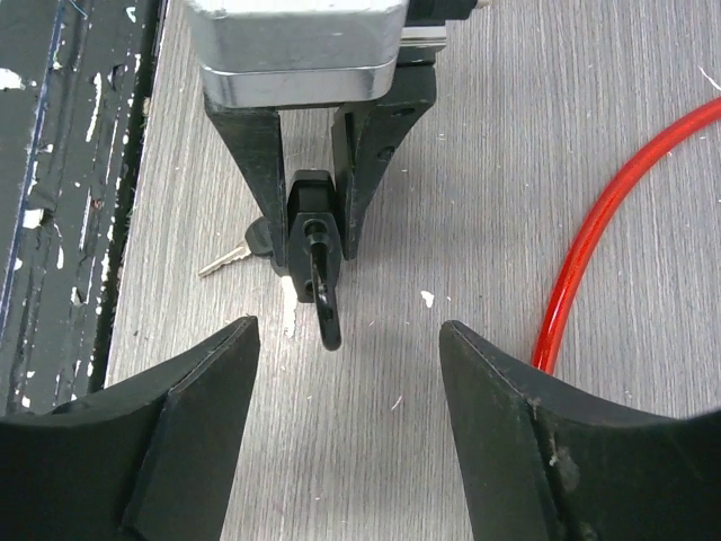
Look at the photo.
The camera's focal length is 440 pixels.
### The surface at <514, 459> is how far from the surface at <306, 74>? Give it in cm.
8.8cm.

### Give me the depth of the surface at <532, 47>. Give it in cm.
29.7cm.

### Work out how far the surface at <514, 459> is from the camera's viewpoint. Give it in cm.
8.4cm.

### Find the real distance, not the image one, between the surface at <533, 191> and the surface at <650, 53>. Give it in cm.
13.0cm.

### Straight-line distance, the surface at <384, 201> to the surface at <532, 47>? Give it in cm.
14.9cm.

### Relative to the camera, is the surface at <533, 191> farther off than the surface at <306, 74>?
Yes.

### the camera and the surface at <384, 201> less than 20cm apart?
No.

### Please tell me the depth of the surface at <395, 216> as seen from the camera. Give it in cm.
27.9cm.

